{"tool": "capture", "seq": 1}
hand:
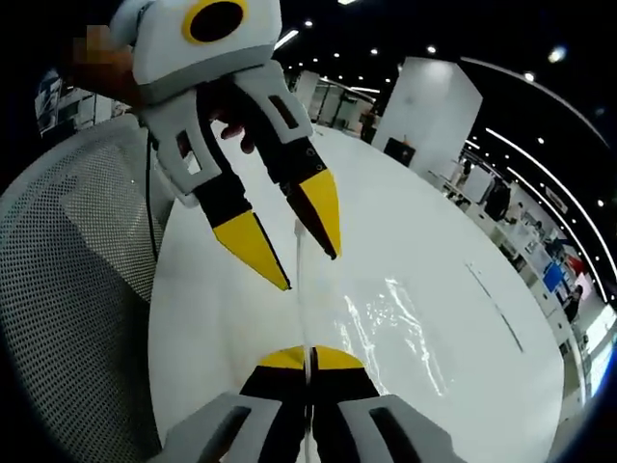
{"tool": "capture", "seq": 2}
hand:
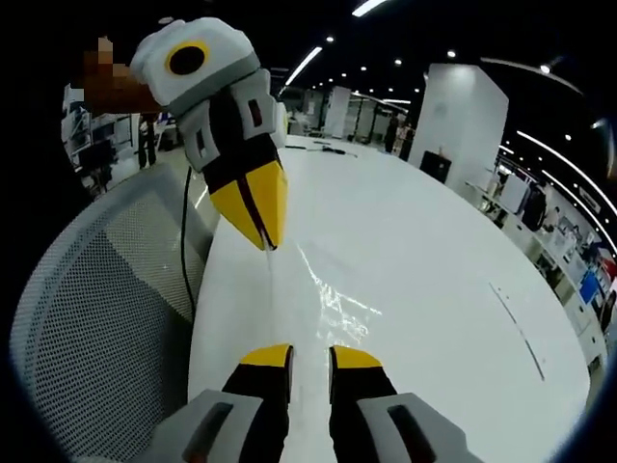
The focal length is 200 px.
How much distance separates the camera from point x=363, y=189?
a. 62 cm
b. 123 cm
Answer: a
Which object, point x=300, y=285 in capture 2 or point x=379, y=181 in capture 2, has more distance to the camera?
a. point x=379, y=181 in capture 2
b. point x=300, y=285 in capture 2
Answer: a
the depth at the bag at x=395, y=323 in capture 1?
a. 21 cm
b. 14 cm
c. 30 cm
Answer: a
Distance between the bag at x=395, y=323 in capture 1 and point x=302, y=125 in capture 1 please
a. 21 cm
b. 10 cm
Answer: a
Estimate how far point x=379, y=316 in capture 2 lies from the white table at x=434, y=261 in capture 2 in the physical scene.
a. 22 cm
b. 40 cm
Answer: a
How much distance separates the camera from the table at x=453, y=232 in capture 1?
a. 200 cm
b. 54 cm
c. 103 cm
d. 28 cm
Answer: b
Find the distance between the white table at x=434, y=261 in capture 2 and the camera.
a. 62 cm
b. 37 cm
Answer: b
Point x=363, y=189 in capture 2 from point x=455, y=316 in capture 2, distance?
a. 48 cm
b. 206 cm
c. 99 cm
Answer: a
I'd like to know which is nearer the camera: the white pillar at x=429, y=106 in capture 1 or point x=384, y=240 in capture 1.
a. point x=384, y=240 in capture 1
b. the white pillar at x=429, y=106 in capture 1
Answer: a
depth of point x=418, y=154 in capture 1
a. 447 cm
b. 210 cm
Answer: b
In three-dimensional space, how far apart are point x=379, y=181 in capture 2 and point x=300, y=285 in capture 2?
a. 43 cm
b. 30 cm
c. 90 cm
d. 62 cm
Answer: d
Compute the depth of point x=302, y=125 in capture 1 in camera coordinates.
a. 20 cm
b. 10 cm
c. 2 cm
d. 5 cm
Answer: b
